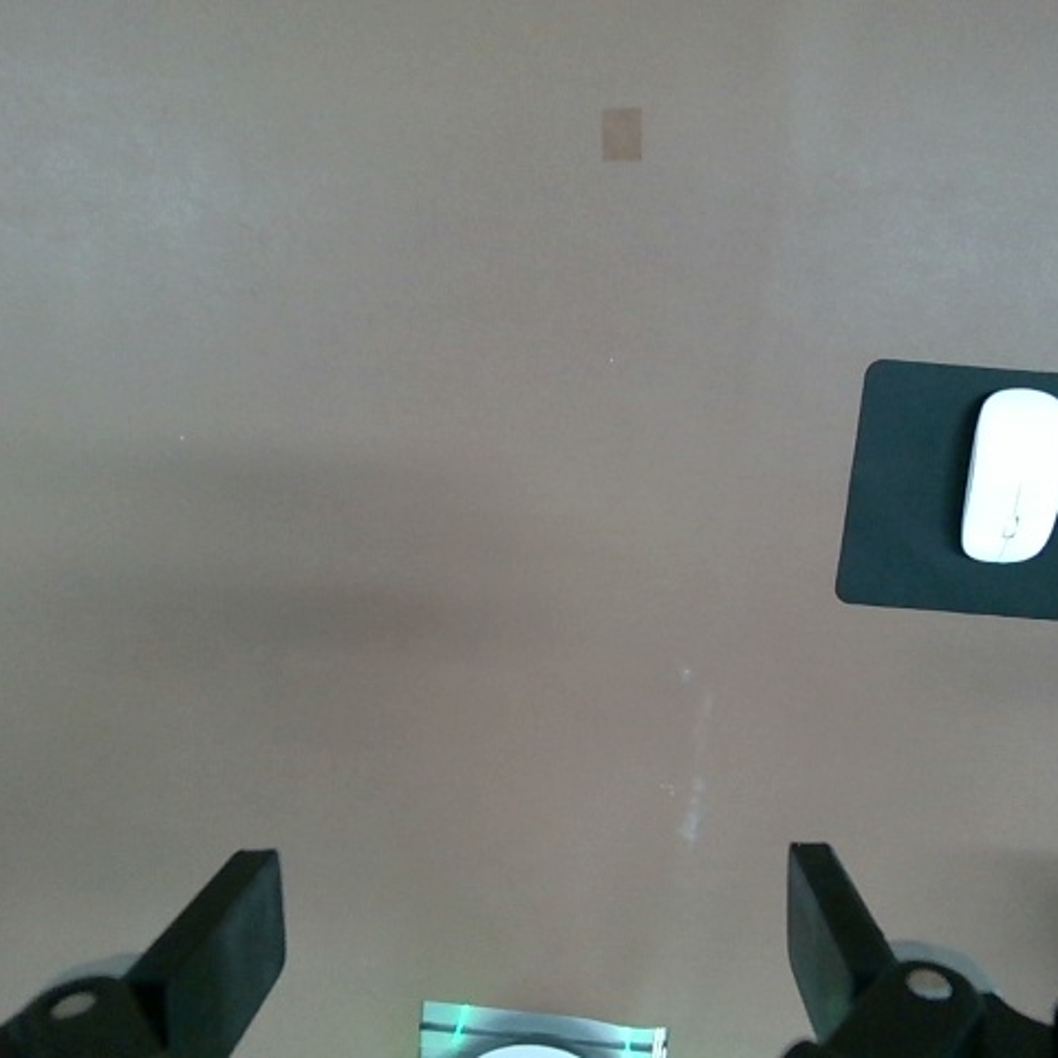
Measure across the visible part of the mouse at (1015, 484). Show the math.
Physical span: about 11.0 cm
Edges: (1004, 562), (1029, 389)
Apparent span = sqrt((1029 - 1004)^2 + (562 - 389)^2) = 175 px
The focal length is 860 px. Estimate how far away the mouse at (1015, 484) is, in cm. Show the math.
Depth = focal length * physical span / apparent span = 860 * 11.0 / 175 = 54.1 cm
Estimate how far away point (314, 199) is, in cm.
53.0
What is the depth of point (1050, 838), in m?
0.614
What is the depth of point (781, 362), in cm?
54.3
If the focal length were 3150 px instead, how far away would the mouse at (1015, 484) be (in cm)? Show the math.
Depth = focal length * physical span / apparent span = 3150 * 11.0 / 175 = 198.0 cm
